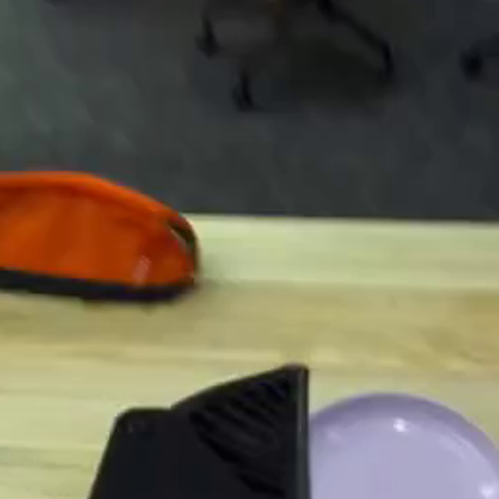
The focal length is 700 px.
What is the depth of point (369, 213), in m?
2.053
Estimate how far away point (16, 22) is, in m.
3.031
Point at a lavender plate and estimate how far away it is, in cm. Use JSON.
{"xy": [417, 488], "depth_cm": 49.9}
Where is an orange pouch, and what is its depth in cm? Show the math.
Position in the image: (54, 233)
Edge pixels: (65, 173), (65, 294)
Span in pixels = 294 − 173 = 121 px
True span ≈ 11.0 cm
Distance from the camera = focal length × true span / span in pixels = 700 × 11.0 / 121 = 63.6 cm
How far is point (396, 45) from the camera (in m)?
2.727
